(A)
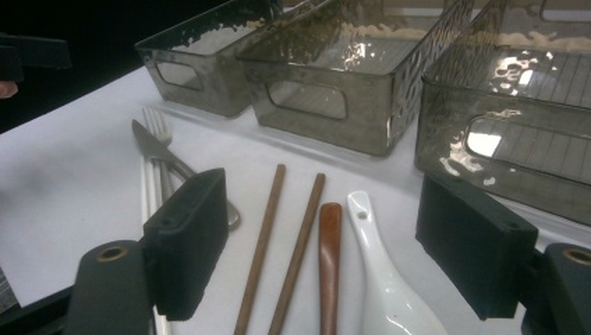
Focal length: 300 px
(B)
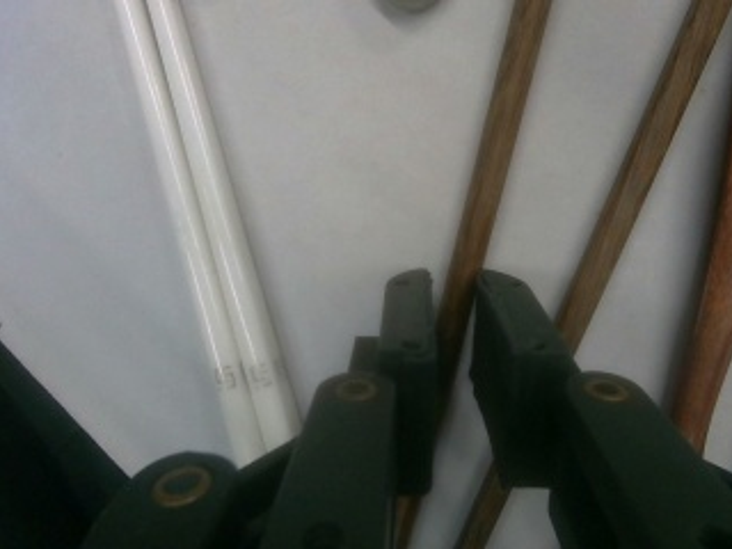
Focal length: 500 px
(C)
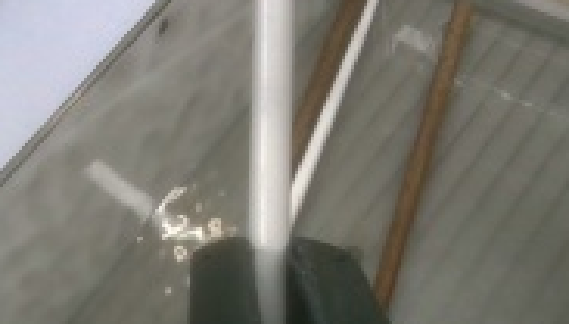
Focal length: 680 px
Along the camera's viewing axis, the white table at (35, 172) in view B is 127 millimetres out.
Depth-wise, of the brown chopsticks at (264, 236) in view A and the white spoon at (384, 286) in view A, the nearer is the white spoon.
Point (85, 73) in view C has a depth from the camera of 309 millimetres.
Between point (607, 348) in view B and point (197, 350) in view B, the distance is 94 millimetres.
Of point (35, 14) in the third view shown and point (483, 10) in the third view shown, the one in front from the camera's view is point (483, 10) in the third view shown.
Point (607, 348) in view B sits 105 millimetres from the camera.
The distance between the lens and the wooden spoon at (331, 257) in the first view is 189 millimetres.
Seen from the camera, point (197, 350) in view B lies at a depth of 121 millimetres.
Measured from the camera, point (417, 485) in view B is 73 millimetres away.
